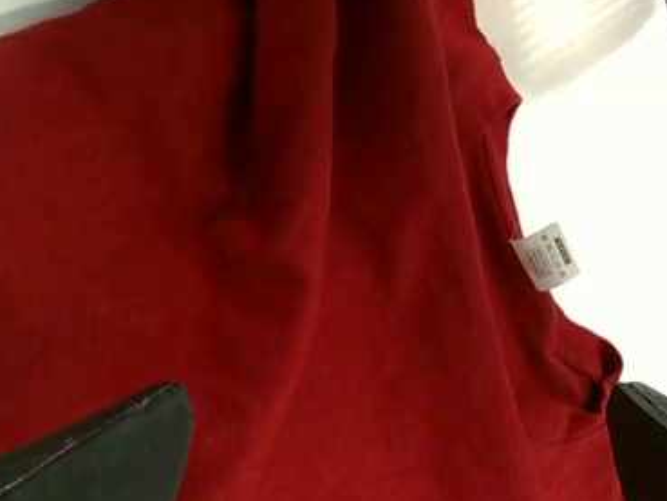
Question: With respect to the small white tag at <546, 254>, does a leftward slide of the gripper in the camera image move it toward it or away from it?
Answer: Away from it.

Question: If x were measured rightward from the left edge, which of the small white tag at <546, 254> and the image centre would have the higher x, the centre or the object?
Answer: The object.

